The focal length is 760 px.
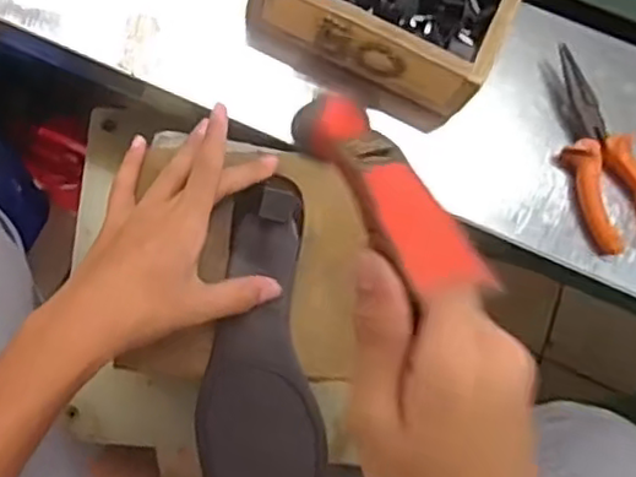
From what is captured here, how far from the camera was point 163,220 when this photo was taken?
46.9 cm

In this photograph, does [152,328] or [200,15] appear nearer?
[152,328]

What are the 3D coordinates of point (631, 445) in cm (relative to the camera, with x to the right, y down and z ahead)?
(23.7, 15.6, 67.6)

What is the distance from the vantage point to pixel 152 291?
1.495 feet

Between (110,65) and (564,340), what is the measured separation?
145.9cm

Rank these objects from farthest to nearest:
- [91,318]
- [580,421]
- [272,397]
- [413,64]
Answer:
[580,421], [413,64], [272,397], [91,318]

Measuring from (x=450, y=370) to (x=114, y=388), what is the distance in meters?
0.411

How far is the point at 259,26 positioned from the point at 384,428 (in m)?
0.361

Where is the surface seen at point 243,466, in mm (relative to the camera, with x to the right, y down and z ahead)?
(-50, 141, 501)

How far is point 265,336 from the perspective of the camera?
1.673ft

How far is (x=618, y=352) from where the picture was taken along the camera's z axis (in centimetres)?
175.8

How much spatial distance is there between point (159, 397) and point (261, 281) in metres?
0.208

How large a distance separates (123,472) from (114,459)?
2.0 centimetres

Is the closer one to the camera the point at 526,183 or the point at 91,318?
the point at 91,318

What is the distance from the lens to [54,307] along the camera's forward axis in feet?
1.449

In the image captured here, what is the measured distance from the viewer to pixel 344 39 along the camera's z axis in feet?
1.844

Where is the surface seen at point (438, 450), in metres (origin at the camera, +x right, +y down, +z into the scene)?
(0.040, 0.074, 0.298)

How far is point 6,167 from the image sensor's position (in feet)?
3.568

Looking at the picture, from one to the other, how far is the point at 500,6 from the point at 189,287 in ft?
1.007

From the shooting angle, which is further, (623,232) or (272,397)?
(623,232)

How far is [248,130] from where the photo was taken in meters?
0.542

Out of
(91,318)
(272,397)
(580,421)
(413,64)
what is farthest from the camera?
(580,421)

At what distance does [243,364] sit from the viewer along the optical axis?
50.7 cm
